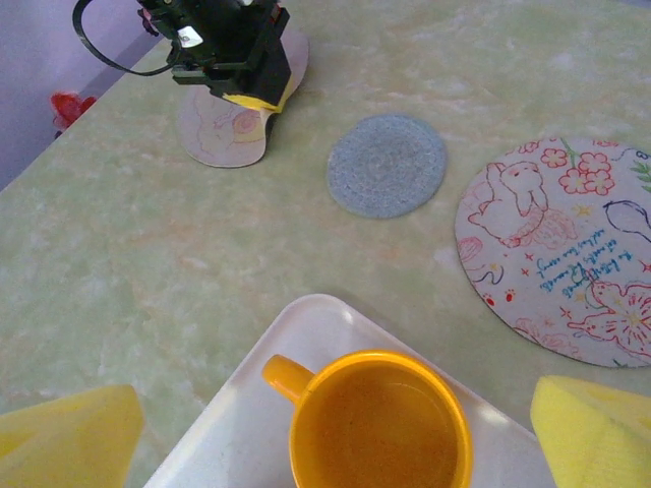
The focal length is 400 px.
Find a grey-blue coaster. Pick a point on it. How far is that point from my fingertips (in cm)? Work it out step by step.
Where the fingertips would meet: at (335, 399), depth: about 9.3 cm
Grey-blue coaster: at (388, 165), depth: about 35.0 cm
Ahead = object depth - fingertip depth = 35.0 - 9.3 = 25.7 cm
Right of the fingertips: about 5.1 cm
Down from the fingertips: about -10.7 cm
Distance = sqrt(ahead^2 + right^2 + down^2) = sqrt(25.7^2 + 5.1^2 + (-10.7)^2) = 28.3 cm
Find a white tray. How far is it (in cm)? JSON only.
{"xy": [234, 447], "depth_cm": 28.1}
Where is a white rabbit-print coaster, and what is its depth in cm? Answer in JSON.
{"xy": [552, 228], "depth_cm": 29.3}
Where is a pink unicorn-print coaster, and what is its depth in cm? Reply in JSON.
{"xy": [222, 134], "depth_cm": 42.0}
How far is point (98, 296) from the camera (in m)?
0.37
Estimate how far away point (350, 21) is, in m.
0.45
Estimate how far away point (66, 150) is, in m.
0.48
